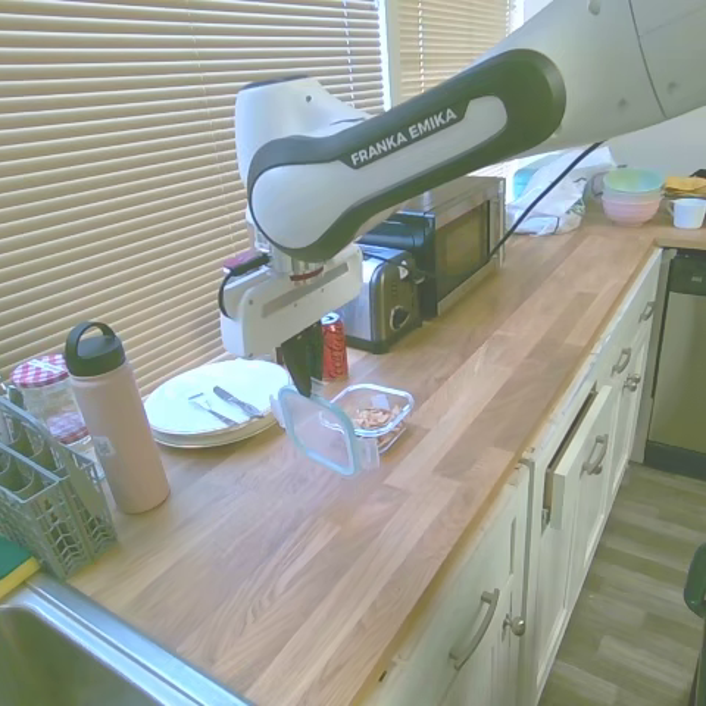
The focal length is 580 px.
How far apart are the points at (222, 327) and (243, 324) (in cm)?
3.0
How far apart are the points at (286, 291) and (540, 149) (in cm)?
31.2
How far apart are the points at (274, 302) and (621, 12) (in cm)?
39.3
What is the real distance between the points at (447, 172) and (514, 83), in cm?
6.9
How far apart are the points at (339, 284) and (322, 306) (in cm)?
3.5
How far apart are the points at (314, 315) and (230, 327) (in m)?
0.11
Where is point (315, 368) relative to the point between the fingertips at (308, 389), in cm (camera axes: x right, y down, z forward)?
1.2, -2.6, -1.8
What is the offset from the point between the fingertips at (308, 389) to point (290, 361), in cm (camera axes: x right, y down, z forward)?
-1.5, -3.5, -3.4
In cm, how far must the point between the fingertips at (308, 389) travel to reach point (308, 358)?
5.3
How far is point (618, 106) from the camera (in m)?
0.38
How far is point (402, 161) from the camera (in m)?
0.40
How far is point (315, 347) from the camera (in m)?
0.69
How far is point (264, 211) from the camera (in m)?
0.45
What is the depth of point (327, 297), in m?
0.67
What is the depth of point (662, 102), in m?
0.39
